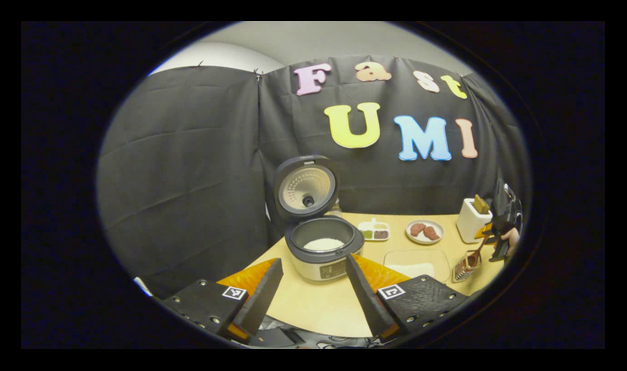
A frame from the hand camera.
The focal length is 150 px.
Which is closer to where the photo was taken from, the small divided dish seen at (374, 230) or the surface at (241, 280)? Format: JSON {"estimate": "surface at (241, 280)"}
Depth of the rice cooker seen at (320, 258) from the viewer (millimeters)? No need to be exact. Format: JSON {"estimate_mm": 351}
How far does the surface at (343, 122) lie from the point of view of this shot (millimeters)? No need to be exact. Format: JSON {"estimate_mm": 822}
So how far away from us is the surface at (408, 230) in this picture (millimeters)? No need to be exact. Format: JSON {"estimate_mm": 588}
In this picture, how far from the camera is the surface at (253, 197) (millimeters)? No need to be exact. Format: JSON {"estimate_mm": 997}
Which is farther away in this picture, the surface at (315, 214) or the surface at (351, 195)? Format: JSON {"estimate": "surface at (351, 195)"}
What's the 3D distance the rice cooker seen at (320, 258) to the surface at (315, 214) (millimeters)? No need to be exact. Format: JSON {"estimate_mm": 237}
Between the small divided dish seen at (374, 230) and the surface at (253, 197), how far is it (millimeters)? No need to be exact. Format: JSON {"estimate_mm": 832}
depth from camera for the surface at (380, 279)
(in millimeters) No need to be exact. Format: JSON {"estimate_mm": 84}
